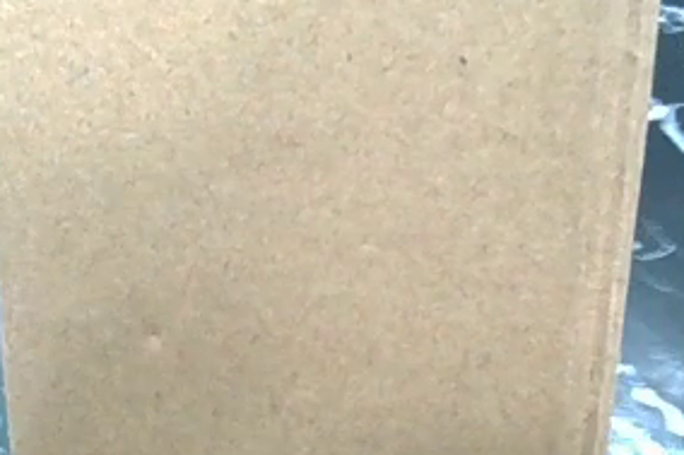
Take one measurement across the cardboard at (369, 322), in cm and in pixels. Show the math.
Actual size ≈ 5.8 cm
Endpoints: (3, 322), (617, 322)
Apparent size = 617 - 3 = 614 px
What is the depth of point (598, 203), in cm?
9.2
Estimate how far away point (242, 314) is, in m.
0.097
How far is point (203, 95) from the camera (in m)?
0.091
